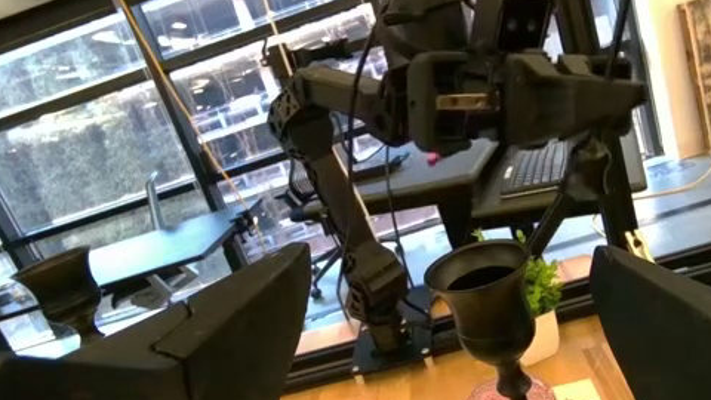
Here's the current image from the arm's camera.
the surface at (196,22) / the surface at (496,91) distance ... 3.340 m
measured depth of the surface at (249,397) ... 0.080 m
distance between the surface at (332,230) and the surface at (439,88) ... 0.433 m
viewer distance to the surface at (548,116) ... 0.303 m
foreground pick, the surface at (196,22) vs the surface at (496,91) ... The surface at (496,91)
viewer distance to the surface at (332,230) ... 0.707 m
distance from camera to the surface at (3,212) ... 3.683 m
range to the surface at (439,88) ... 0.299 m
